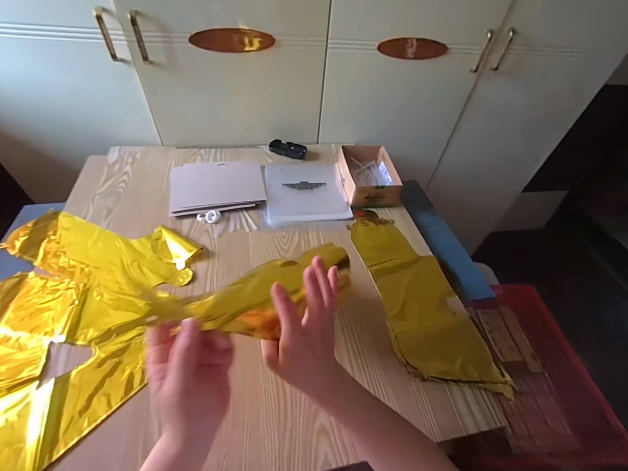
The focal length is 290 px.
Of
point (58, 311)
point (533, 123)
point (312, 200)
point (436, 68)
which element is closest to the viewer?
point (58, 311)

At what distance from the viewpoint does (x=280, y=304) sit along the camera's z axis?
261mm

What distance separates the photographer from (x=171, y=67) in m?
0.705

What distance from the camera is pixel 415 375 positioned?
47.9 centimetres

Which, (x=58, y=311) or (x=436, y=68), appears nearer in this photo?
(x=58, y=311)

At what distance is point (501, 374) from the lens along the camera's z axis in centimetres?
50.7

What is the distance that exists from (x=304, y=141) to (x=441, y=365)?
725 mm

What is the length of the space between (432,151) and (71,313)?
110.0 centimetres

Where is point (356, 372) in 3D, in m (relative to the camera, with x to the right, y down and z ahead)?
(0.069, 0.224, 0.476)

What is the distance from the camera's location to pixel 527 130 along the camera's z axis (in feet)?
4.437

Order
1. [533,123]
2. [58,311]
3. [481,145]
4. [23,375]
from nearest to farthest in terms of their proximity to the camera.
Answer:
[23,375], [58,311], [533,123], [481,145]

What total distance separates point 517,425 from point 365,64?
111.0 centimetres

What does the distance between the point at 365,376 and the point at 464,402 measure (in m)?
0.159

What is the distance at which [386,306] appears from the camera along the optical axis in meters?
0.568

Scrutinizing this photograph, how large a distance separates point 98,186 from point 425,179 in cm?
103.2

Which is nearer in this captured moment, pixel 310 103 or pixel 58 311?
pixel 58 311

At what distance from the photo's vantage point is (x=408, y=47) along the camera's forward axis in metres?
0.782

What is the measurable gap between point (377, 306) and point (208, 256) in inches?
14.10

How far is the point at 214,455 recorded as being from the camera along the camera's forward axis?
1.284 feet

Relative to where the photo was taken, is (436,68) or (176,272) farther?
(436,68)

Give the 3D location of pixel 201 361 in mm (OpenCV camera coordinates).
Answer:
(-94, 105, 243)

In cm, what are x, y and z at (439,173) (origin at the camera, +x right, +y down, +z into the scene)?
(75.9, -37.9, 176.7)

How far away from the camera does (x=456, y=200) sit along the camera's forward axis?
1795 mm
